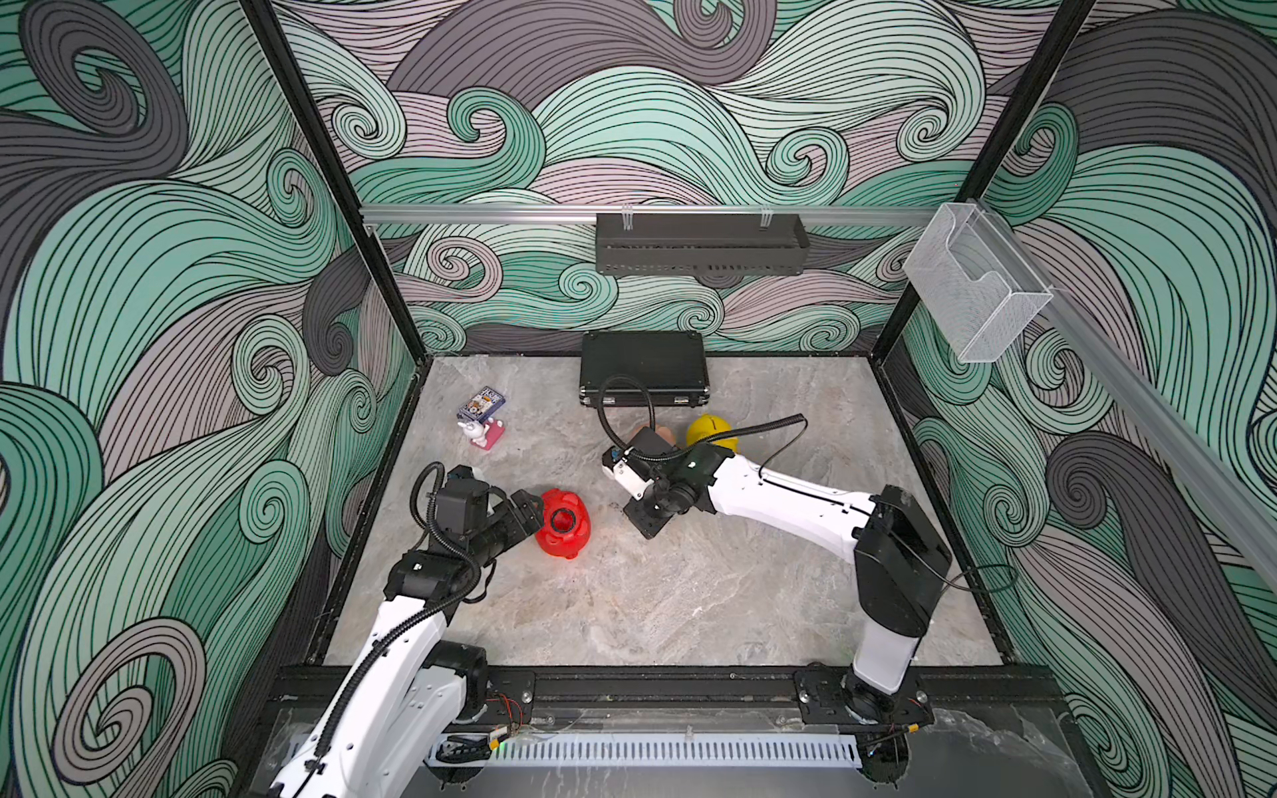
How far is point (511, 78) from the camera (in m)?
0.808
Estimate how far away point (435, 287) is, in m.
1.142
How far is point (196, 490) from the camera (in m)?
0.634
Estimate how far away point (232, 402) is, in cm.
69.0
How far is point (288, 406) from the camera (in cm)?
80.6
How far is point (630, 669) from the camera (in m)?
0.786
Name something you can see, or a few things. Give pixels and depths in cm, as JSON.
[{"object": "clear plastic holder", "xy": [972, 283], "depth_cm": 80.6}, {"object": "card box", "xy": [487, 401], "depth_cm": 112.2}, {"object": "black case", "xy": [640, 368], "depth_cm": 114.5}]
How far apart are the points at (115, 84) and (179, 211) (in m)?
0.133
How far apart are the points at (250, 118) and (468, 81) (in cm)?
32.9
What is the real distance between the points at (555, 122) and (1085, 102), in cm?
82.7
